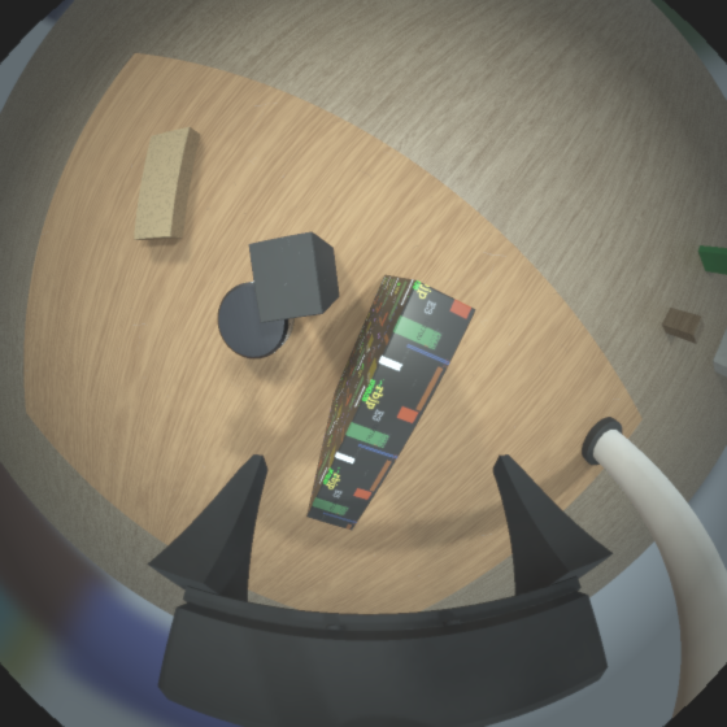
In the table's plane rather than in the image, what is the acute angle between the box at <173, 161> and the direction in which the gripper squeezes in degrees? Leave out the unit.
84
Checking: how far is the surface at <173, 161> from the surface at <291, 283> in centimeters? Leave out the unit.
26.3
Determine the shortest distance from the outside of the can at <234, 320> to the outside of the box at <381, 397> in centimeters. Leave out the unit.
7.2
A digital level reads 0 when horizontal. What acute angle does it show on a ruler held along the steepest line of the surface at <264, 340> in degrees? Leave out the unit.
0
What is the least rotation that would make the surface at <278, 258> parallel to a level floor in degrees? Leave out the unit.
0
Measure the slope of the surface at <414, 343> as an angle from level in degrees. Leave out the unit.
0
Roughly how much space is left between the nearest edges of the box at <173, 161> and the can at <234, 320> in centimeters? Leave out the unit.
10.6
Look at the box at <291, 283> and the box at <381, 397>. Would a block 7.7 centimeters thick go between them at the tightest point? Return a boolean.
False
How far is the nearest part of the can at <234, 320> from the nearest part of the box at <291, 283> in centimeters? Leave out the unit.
1.0
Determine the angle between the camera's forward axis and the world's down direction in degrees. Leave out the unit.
18
